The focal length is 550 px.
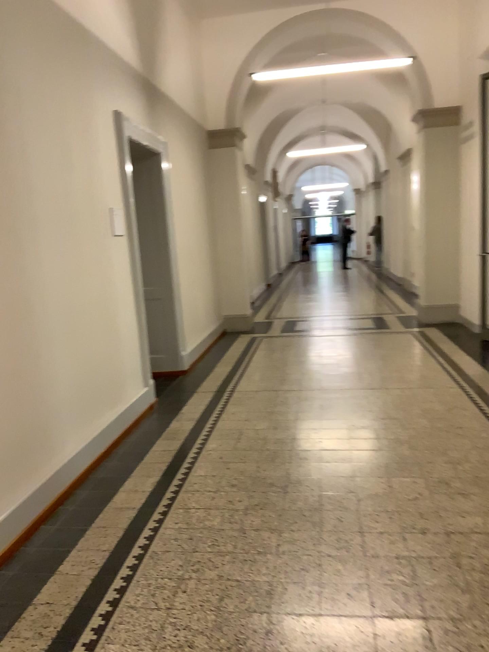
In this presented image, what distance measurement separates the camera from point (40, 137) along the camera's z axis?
319 centimetres

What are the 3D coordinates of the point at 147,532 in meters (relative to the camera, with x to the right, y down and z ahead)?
(-0.50, 1.06, 2.78)

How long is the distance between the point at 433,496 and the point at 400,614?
3.24ft

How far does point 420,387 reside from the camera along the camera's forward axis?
491cm

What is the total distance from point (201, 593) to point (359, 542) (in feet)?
2.57

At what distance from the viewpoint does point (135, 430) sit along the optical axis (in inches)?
170

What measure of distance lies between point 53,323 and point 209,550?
62.8 inches

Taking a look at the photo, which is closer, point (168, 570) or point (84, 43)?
point (168, 570)

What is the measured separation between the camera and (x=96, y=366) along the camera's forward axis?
12.6ft

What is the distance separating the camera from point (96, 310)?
3.88 meters

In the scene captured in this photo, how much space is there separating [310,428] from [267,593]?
1.91 meters

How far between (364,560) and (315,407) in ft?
6.99

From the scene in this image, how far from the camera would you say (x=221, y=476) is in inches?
132

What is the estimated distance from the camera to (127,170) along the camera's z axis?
4.63m

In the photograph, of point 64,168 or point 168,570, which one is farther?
point 64,168

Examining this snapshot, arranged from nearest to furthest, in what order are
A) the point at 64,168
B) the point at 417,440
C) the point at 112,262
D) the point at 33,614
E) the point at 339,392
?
the point at 33,614 < the point at 64,168 < the point at 417,440 < the point at 112,262 < the point at 339,392

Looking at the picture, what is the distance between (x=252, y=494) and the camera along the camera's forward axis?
311 cm

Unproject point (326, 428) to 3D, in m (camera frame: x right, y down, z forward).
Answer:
(0.60, 0.77, 4.06)

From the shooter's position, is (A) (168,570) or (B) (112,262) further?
(B) (112,262)

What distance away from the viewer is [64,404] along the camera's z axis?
333 cm

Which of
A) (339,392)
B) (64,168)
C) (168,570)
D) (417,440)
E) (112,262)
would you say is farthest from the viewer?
(339,392)

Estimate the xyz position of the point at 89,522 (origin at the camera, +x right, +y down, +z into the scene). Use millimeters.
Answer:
(-836, 1059, 2918)

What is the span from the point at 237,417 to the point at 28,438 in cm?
184
